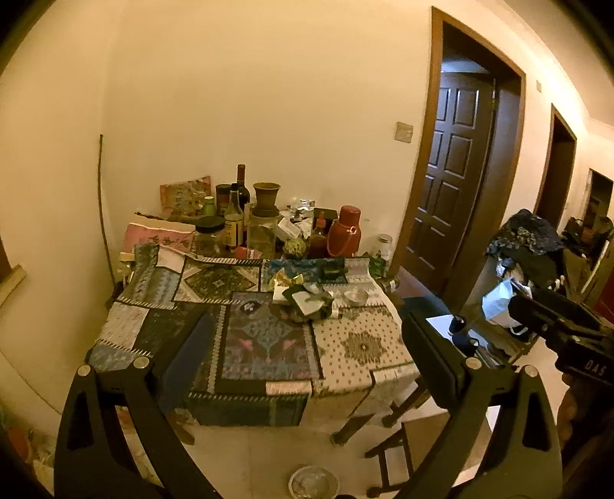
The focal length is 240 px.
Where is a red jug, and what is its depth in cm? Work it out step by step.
Pixel: (344, 234)
Endpoints: (344, 205), (344, 256)
Size in the image = 256 - 205 = 51 px
Physical size ≈ 15.4 cm
Depth = focal length · physical size / size in the image = 240 · 15.4 / 51 = 72.5 cm
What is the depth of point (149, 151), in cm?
74.4
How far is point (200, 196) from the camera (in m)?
0.849
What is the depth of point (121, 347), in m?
0.359
